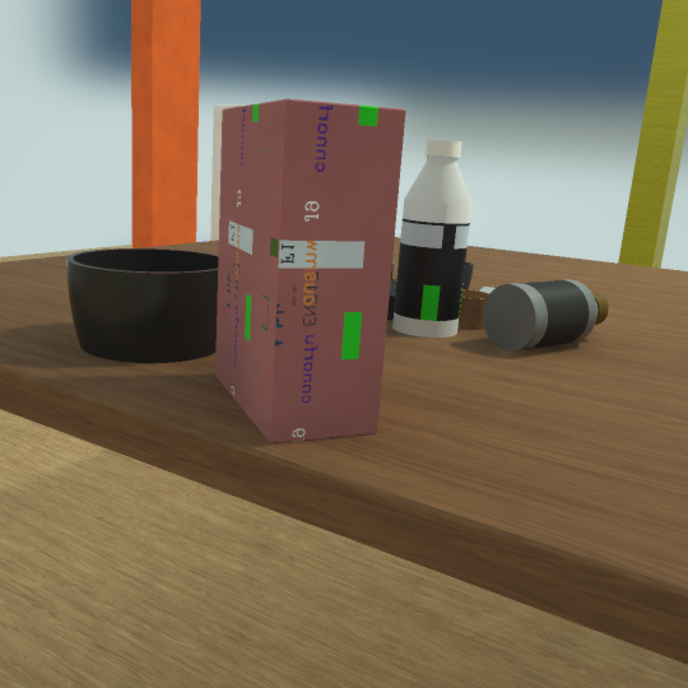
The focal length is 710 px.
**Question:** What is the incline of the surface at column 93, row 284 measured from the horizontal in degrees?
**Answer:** 88 degrees

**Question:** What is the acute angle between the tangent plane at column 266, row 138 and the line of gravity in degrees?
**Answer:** 0 degrees

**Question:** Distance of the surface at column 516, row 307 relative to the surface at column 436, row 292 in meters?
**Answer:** 0.069 m

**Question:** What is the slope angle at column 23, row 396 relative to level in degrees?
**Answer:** 90 degrees

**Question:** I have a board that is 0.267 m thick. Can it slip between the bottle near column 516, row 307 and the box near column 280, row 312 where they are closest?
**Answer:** no

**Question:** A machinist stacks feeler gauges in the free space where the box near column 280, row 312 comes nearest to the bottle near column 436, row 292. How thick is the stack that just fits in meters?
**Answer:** 0.159 m

